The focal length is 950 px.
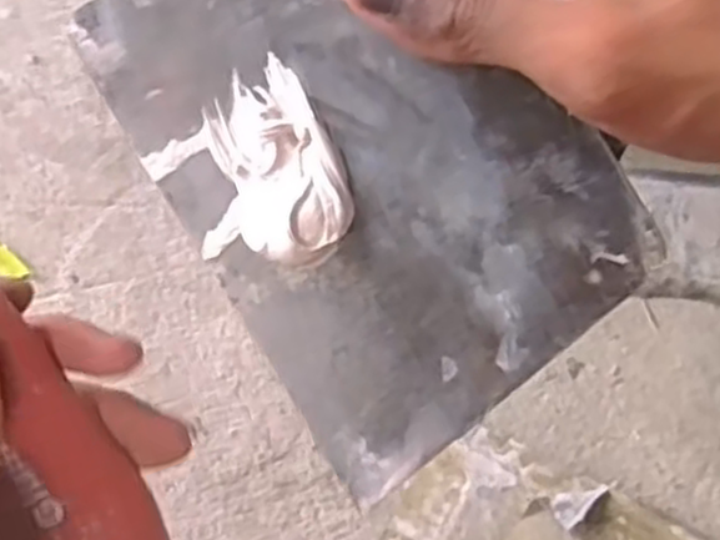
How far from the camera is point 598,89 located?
0.19 m

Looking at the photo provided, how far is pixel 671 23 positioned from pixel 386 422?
115 mm

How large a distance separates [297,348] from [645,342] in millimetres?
431

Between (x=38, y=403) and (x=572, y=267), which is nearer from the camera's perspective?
(x=572, y=267)

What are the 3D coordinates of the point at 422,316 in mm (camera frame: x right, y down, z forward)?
(15, 11, 232)

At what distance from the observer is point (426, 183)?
22.7 centimetres

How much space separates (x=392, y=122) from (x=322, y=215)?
28mm

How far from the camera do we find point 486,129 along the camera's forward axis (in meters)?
0.22

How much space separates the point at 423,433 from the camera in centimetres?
23.5

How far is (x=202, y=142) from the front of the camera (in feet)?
0.78

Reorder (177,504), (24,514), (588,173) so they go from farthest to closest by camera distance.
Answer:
(177,504)
(24,514)
(588,173)

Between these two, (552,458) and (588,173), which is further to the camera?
(552,458)

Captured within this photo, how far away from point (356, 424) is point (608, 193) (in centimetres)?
8.4

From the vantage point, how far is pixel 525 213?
0.22 meters

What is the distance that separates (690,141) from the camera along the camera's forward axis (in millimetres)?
195

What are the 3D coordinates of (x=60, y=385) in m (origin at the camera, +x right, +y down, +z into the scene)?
(-0.081, 0.031, 0.260)

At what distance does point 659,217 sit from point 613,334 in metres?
0.08

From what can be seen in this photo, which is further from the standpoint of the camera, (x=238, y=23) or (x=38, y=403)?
(x=38, y=403)

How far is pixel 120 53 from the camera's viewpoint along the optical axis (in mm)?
240

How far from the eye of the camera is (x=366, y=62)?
0.23 metres

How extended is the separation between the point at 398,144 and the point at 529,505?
0.41 metres

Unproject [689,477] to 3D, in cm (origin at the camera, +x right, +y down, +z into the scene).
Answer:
(20.8, 13.1, 60.2)

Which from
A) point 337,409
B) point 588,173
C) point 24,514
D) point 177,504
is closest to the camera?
point 588,173
